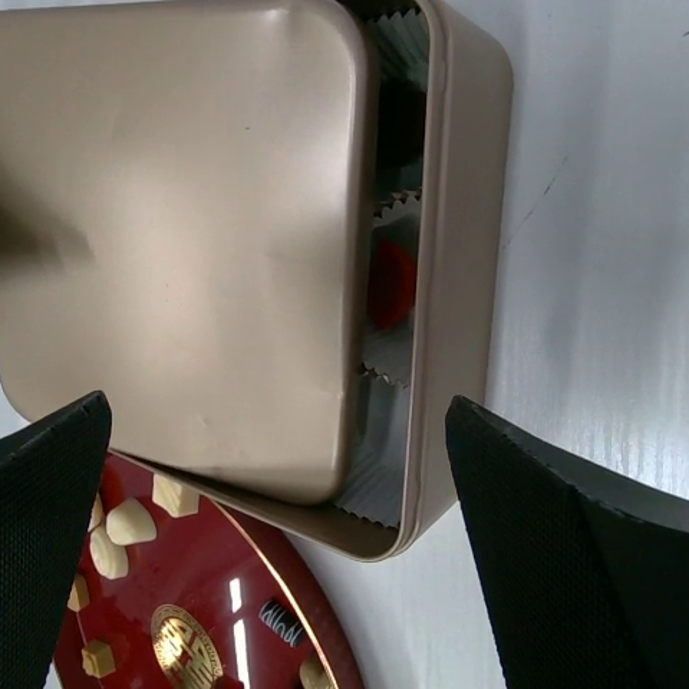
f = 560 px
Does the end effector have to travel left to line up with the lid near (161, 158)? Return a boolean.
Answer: true
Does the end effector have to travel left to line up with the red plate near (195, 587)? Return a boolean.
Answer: true
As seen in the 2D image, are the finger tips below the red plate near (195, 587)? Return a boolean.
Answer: false
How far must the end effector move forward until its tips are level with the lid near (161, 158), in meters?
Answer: 0.093 meters
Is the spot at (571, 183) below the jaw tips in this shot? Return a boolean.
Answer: false
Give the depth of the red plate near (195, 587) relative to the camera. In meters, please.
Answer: 0.345 meters
